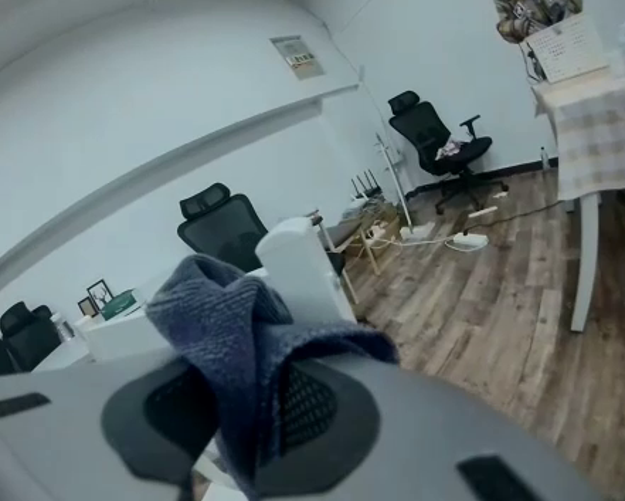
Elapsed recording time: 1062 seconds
(1) Does the spot at pixel (340, 121) appear closer to the camera than the spot at pixel (64, 138) in this picture? (Y/N)
Solution: N
(2) From where this photo was taken, how far away is the spot at pixel (233, 193)?
Solution: about 1.51 m
(3) Quick sanity check: the spot at pixel (442, 227) more than 1 m out from the camera? (Y/N)
Solution: Y
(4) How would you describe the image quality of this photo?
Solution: Slightly blurry, with wide-angle distortion
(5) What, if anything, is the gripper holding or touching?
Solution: The gripper is holding a dark blue cloth.
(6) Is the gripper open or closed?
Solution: The gripper is closed on what it holds.
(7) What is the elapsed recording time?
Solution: 1062 seconds
(8) What depth would a depth sensor at the camera report for the post near (303, 268)?
Solution: about 0.10 m
